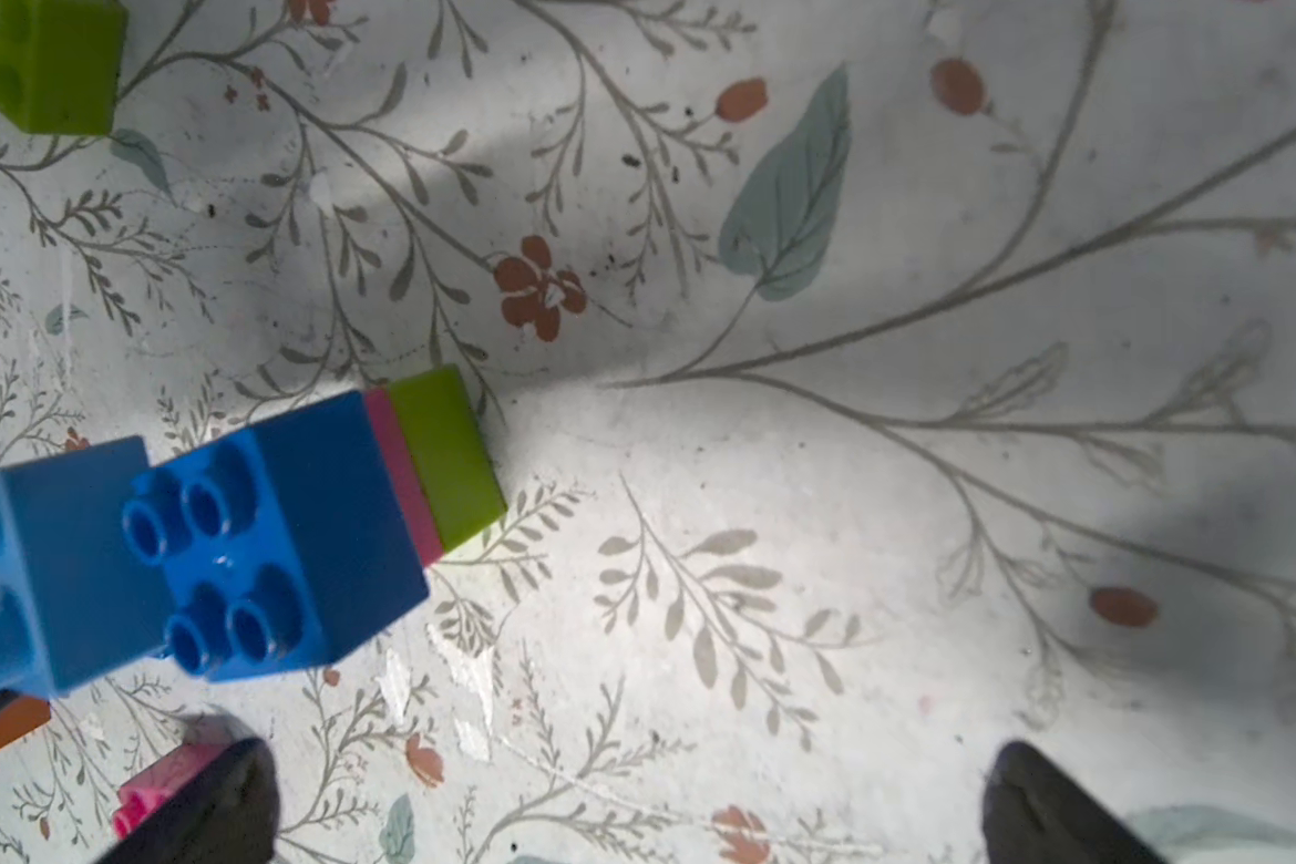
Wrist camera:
Horizontally in the camera view, the space between the lime green plastic brick at <31, 49> and the blue square lego brick at <275, 533> lies on which side of the lime green plastic brick at <31, 49>, right or left?
right
For someone standing behind the camera and facing the same way, is the blue square lego brick at <275, 533> to their right or left of the lime green plastic brick at <31, 49>?
right
Suppose a lens blur is added that grows stronger with distance from the camera. Which of the lime green plastic brick at <31, 49> or the blue square lego brick at <275, 533> would be more blurred?
the lime green plastic brick
Imagine walking toward the camera from a point far beyond both objects along its line of sight. Which would you reach first, the lime green plastic brick at <31, 49> or the blue square lego brick at <275, 533>?
the lime green plastic brick
